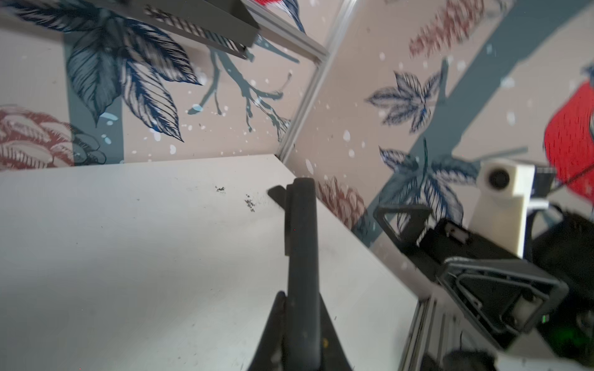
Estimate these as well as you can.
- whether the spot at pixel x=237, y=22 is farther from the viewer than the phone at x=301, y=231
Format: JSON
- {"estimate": true}
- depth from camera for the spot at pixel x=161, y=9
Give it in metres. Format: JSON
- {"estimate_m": 0.286}
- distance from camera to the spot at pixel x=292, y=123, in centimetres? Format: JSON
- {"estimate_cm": 89.1}
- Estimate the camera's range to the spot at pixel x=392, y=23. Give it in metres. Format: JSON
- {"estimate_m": 0.614}
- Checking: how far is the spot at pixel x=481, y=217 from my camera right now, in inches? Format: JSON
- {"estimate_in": 9.0}
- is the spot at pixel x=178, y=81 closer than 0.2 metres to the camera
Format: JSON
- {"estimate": false}
